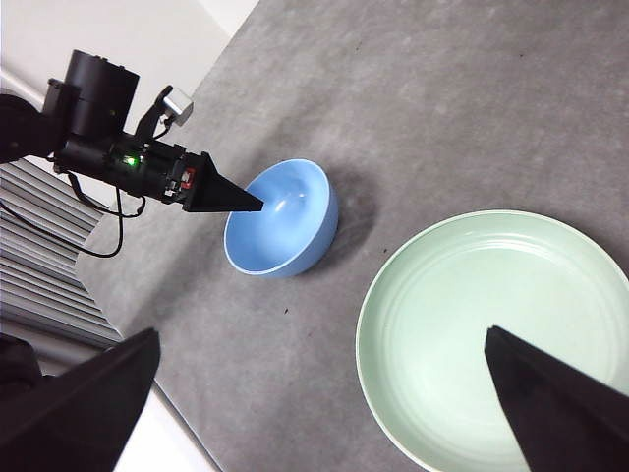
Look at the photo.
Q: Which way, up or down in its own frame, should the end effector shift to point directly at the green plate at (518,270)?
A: In the tool frame, the vertical direction toward the green plate at (518,270) is down.
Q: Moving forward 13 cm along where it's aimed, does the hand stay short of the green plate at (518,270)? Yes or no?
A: yes
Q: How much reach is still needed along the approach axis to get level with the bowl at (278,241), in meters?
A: The approach-axis offset between the TCP and the bowl at (278,241) is 0.355 m.
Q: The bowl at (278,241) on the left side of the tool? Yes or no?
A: yes
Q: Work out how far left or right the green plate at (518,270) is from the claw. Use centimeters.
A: The side offset from the fingertips to the green plate at (518,270) works out to 15.1 cm to the right.
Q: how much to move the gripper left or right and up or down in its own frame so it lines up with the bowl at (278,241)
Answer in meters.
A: To line the gripper up with the bowl at (278,241) in its own frame, it should move 0.049 m to the left and 0.114 m down.
